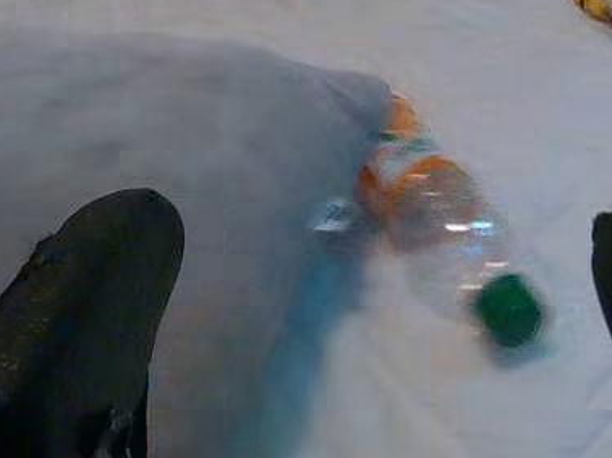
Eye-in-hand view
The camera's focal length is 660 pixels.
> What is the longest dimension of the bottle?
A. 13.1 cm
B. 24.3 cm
A. 13.1 cm
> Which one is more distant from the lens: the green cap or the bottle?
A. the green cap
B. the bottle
B. the bottle
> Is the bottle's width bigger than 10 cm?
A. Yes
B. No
B. No
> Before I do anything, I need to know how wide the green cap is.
2.6 cm
